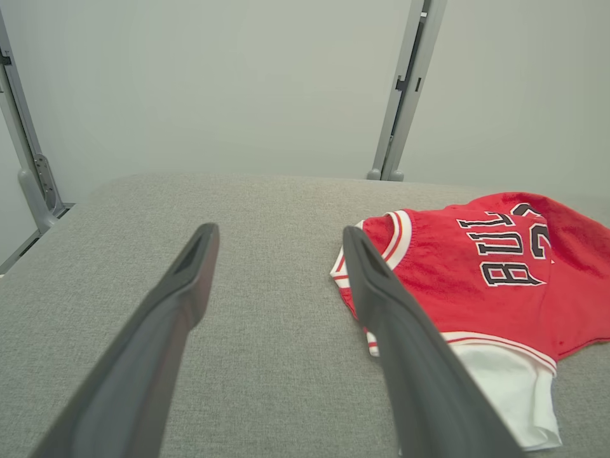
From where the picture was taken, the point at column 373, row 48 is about 0.77 m away.
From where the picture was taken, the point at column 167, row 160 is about 0.86 m away.
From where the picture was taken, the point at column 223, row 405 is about 0.22 m away.
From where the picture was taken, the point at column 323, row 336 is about 0.28 m away.
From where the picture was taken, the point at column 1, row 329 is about 0.24 m away.
